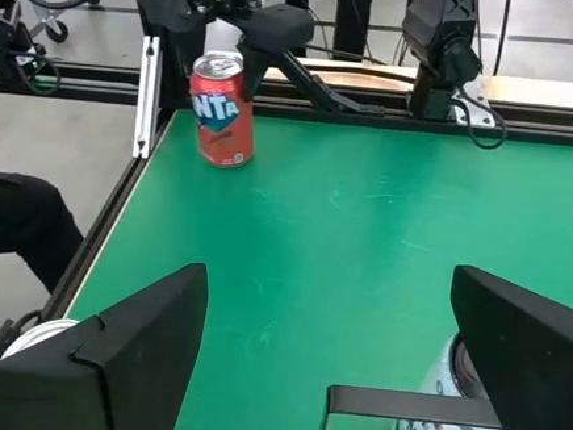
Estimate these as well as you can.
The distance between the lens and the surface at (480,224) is 0.464 meters.
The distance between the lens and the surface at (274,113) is 0.588 meters.
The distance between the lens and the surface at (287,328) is 0.382 meters.
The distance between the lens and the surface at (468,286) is 0.098 meters.
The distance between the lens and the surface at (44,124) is 1.930 meters.
